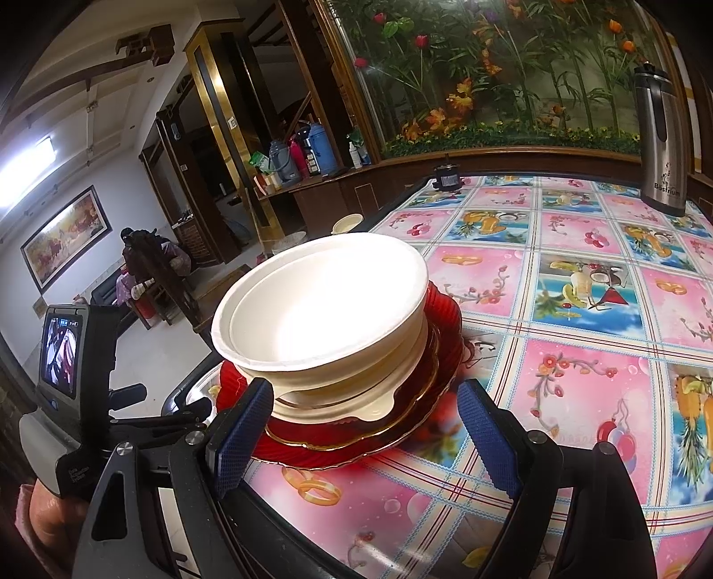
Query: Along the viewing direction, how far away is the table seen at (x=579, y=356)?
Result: 16.8 cm or so.
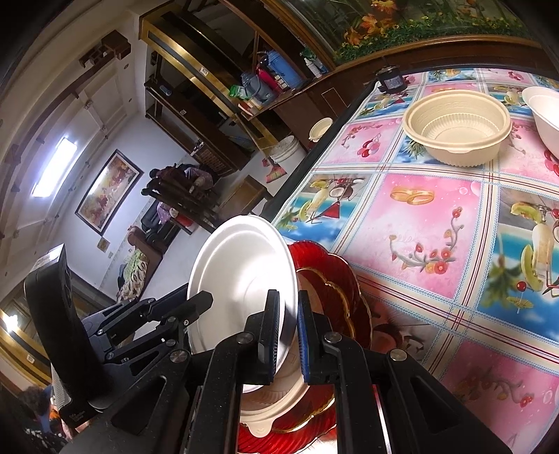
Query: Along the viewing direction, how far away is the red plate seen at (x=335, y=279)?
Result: 16.8 cm or so.
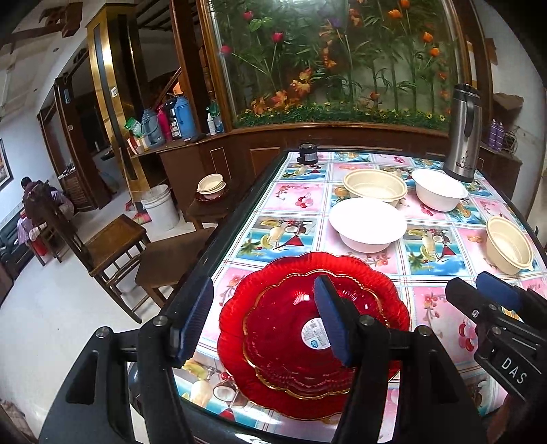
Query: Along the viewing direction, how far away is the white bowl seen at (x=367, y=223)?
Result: 34.3 cm or so.
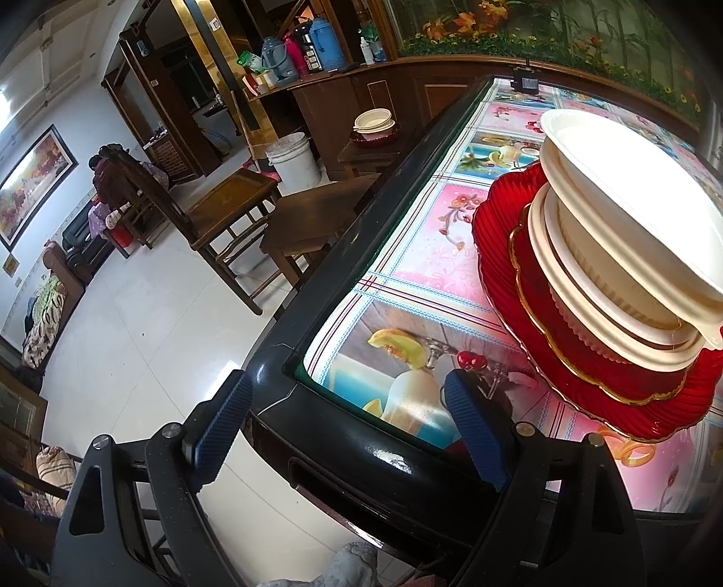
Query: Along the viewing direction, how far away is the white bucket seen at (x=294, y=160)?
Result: 164.3 cm or so.
